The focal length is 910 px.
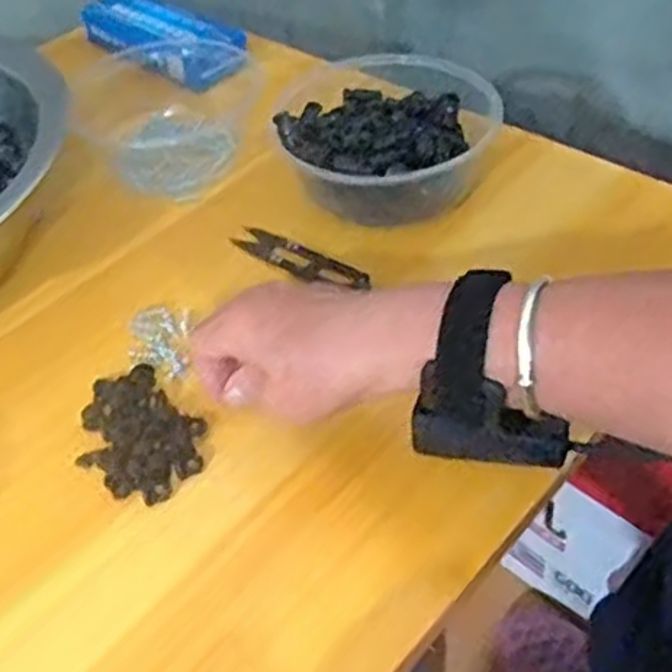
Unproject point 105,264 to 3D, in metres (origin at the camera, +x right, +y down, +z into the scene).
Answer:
(-0.144, -0.044, 0.560)

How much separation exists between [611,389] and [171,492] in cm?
21.0

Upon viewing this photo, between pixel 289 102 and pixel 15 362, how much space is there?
259 millimetres

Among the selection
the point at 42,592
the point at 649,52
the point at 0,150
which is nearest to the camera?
the point at 42,592

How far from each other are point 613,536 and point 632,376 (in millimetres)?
514

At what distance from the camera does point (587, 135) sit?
41.40 inches

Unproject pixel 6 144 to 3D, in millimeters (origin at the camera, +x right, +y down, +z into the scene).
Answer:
(-226, -131, 608)

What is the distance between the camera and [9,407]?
48.6 centimetres

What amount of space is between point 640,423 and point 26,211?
0.411 meters

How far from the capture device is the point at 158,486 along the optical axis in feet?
1.448

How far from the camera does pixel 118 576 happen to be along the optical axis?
0.408 meters

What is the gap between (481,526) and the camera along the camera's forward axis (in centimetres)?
41.7

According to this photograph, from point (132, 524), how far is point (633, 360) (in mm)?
235

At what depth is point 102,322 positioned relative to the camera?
0.522 meters

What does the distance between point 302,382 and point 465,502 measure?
0.092m

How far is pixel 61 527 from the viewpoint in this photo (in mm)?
426

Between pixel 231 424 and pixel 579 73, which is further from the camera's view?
pixel 579 73

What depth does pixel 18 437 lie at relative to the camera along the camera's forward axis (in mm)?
469

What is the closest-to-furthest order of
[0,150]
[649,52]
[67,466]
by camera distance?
[67,466]
[0,150]
[649,52]

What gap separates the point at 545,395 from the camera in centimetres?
36.6

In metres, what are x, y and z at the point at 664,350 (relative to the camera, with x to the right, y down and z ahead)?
(0.115, 0.005, 0.327)

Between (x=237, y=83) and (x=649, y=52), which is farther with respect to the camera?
(x=649, y=52)

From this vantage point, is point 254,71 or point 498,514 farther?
point 254,71
